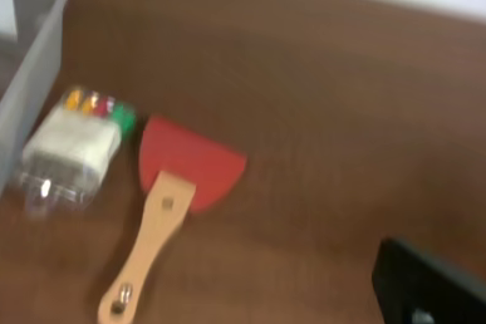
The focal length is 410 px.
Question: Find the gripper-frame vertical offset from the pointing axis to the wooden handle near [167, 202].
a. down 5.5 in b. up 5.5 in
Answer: a. down 5.5 in

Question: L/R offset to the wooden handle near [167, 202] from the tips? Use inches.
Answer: left 0.5 in

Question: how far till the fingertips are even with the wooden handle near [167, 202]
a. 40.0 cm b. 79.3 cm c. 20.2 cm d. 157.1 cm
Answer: c. 20.2 cm

